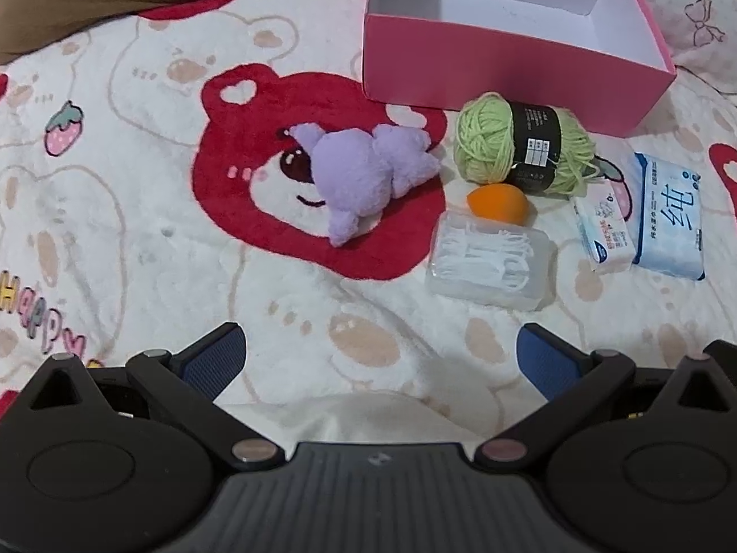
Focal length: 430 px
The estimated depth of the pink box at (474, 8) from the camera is 46.3 cm.
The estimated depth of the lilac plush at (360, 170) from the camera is 34.0 cm.
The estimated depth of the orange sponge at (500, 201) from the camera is 34.9 cm.
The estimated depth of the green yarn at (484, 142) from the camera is 32.9 cm.
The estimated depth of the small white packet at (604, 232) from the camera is 34.5 cm.
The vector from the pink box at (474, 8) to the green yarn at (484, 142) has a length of 24.3 cm.
